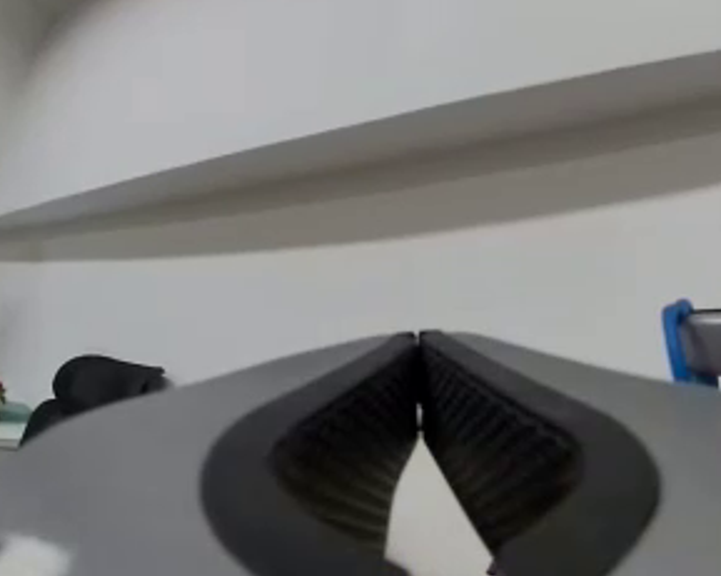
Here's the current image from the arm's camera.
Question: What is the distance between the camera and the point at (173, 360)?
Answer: approx. 85.2 centimeters

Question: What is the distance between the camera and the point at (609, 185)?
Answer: approx. 50.4 centimeters

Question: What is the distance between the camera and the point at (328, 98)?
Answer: approx. 58.5 centimeters

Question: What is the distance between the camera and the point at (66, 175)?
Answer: approx. 98.4 centimeters

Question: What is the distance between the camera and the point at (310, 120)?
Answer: approx. 58.9 centimeters

